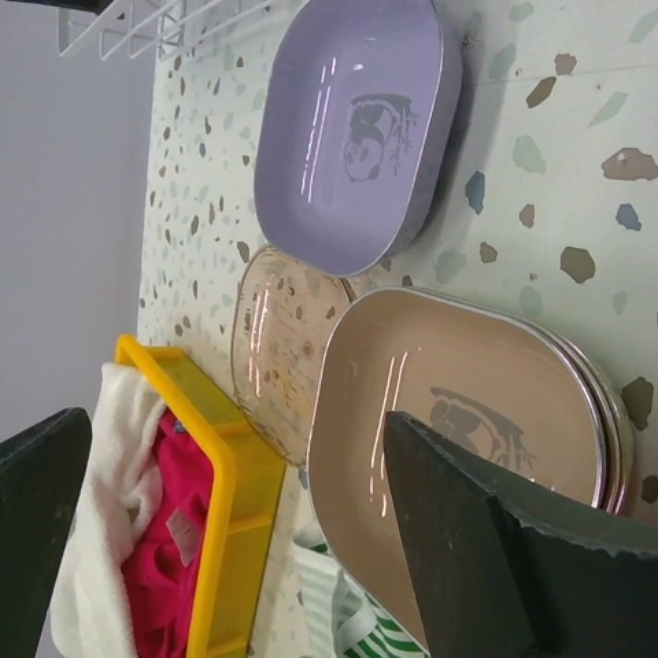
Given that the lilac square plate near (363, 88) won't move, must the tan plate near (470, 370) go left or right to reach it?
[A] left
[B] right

A

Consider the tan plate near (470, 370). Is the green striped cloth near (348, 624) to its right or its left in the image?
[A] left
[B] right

A

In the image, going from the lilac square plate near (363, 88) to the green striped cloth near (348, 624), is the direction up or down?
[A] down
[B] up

A

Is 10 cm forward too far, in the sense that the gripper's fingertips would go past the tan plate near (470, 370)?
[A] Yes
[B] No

A

